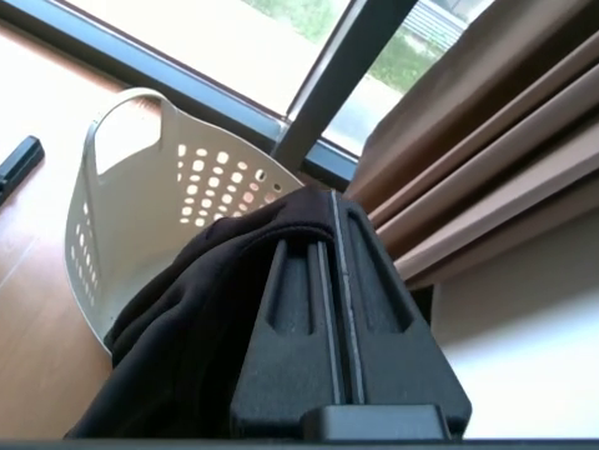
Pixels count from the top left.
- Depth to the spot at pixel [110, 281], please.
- 700 mm.
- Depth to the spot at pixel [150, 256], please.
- 775 mm.
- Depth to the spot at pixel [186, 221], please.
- 768 mm.
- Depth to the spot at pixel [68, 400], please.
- 664 mm.
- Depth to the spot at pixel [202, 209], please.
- 757 mm.
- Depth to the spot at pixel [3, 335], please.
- 646 mm.
